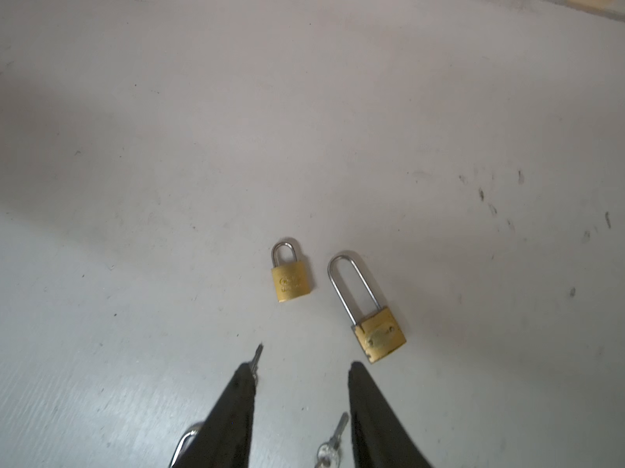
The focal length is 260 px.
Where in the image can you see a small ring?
(324,462)

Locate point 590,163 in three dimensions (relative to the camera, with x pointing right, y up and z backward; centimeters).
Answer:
(23.5, 5.6, -23.1)

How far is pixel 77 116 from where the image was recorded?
0.770 feet

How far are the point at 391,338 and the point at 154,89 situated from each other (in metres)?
0.291

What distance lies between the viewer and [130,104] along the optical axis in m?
0.238

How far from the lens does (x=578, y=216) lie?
8.69 inches

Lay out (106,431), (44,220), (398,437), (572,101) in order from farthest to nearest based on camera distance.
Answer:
(572,101), (44,220), (106,431), (398,437)

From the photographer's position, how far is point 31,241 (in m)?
0.209

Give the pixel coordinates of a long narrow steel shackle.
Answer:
(342,300)

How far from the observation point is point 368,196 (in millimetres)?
222

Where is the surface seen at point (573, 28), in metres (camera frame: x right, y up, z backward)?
(0.255, 0.190, -0.263)

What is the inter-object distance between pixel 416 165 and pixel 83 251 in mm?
286

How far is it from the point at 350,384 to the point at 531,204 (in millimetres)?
224

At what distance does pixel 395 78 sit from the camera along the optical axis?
248 mm

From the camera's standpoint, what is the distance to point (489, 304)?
8.05 inches

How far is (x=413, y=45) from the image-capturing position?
0.257 meters

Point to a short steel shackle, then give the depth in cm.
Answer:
(295,247), 21.2 cm

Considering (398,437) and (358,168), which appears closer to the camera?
(398,437)

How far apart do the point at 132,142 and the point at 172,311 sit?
14.8 cm
